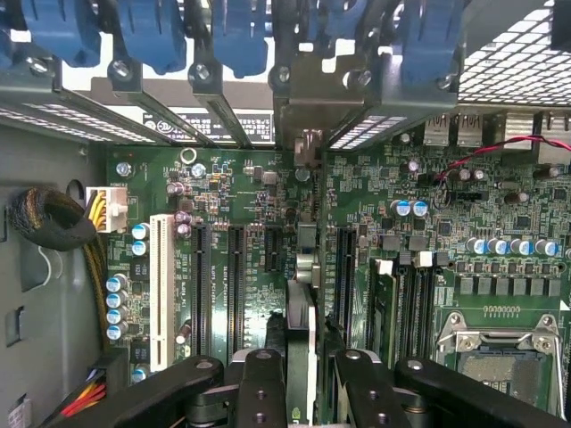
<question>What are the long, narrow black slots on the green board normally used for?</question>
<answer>Plugging in expansion cards</answer>
<question>When you look at this picture and think about how far things are from the camera, which would you say is nearer, the point at (24, 267) or the point at (188, 253)?</question>
<answer>the point at (24, 267)</answer>
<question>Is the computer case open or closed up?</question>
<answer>The case is open, with its insides showing.</answer>
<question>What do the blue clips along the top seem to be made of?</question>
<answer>They seem to be made of plastic.</answer>
